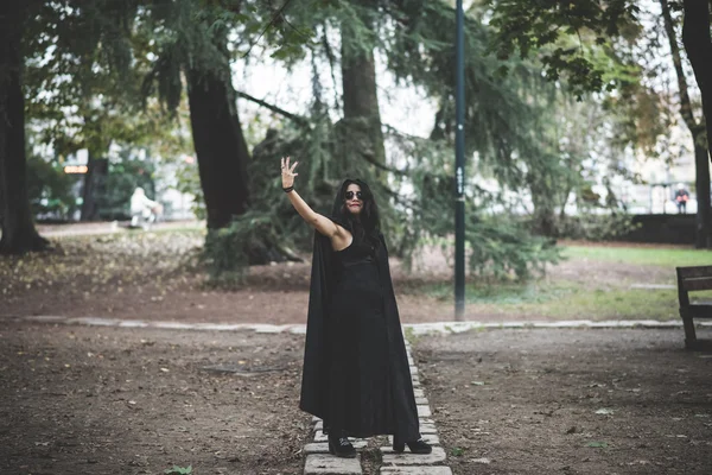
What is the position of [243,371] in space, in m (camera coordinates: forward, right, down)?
(9.56, -1.14, 1.35)

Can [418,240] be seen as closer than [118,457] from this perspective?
No

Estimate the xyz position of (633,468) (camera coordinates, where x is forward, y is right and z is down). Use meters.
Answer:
(5.59, 1.64, 1.37)

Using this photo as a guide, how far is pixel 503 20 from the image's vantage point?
1083 cm

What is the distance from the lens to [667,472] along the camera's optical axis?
5.49 metres

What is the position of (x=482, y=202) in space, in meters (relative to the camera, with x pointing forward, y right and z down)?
(17.95, 2.40, -0.67)

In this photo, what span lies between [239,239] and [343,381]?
1152cm

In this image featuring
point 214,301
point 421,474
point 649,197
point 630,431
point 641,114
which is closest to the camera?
point 421,474

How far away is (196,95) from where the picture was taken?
20.2 m

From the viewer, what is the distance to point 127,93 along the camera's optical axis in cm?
1700

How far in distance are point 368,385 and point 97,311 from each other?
33.4 feet

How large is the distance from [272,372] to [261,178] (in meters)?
8.94

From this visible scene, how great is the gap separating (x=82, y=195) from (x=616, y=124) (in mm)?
27415

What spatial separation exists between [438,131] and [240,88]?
4093 mm

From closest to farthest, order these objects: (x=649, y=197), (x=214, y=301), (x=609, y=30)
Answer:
(x=609, y=30), (x=214, y=301), (x=649, y=197)

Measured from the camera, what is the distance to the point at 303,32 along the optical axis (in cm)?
962

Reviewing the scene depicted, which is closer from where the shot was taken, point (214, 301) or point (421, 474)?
point (421, 474)

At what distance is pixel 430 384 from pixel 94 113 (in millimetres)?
22942

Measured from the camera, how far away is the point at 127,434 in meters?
6.71

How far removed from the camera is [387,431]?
18.8 feet

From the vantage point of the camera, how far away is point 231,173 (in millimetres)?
21062

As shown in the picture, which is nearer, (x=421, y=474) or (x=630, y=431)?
(x=421, y=474)

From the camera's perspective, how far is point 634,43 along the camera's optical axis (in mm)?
22734
